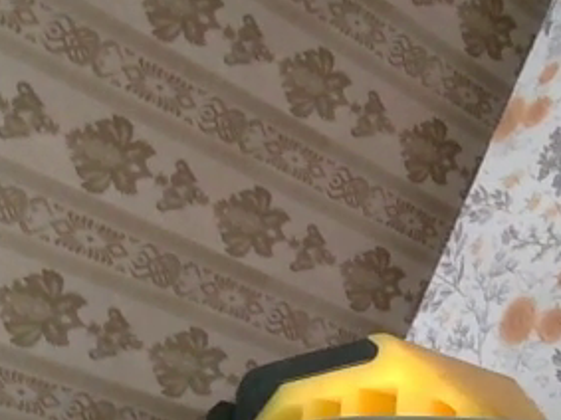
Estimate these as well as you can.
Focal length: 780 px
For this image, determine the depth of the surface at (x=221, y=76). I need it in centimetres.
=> 71.6 centimetres
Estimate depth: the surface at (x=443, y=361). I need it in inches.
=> 5.6 inches
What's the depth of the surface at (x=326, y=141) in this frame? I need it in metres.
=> 0.749 metres
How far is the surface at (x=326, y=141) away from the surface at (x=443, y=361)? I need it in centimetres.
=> 61.4 centimetres
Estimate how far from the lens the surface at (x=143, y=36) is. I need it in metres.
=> 0.693 metres
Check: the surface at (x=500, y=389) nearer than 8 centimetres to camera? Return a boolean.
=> false
